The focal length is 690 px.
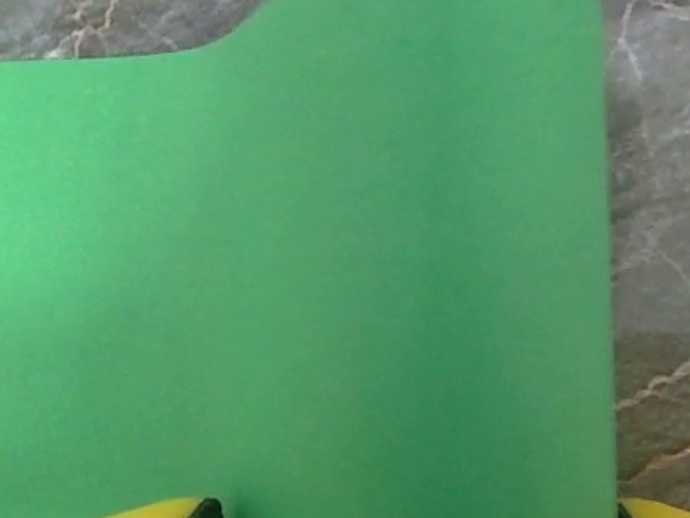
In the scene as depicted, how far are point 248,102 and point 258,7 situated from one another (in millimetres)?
13

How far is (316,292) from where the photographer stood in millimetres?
83

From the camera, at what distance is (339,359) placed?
3.19 inches

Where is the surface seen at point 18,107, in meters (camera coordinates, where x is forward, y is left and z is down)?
(0.099, 0.045, -0.021)

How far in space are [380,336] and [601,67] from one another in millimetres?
42

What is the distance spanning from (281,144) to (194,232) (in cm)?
1.9

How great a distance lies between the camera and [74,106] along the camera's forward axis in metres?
0.10

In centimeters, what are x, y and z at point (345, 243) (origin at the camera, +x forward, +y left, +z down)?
(8.0, 0.0, -0.2)

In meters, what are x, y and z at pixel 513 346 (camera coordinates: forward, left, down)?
(0.074, -0.019, 0.010)

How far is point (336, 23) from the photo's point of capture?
0.08 m

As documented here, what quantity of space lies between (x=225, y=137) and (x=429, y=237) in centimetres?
3.2

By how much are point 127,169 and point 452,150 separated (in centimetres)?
4.6

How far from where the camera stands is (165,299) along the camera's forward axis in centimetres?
9.6

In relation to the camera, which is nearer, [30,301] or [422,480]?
[422,480]

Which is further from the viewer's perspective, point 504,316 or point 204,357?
point 204,357

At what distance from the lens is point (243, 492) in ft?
0.30

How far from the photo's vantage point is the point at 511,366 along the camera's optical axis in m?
0.07

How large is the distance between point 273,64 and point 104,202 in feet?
0.10

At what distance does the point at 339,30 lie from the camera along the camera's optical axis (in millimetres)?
80

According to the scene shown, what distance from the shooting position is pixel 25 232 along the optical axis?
10.0 cm

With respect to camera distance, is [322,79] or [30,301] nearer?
[322,79]
